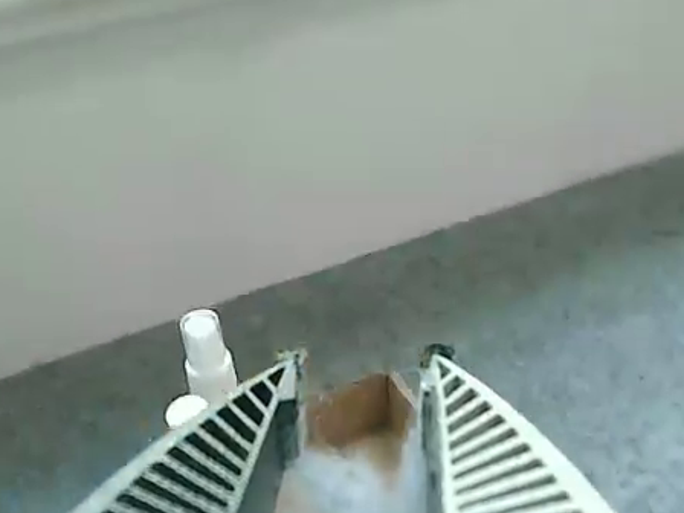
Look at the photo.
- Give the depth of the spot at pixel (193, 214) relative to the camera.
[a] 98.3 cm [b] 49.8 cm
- [b]
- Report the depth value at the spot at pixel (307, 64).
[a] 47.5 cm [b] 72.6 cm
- [a]
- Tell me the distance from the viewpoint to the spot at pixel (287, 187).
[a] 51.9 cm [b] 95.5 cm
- [a]
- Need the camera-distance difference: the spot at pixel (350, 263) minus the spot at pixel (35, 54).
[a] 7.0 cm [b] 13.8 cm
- [b]
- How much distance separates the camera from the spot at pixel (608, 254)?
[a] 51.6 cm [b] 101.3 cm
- [a]
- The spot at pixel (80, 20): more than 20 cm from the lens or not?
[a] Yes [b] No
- [a]
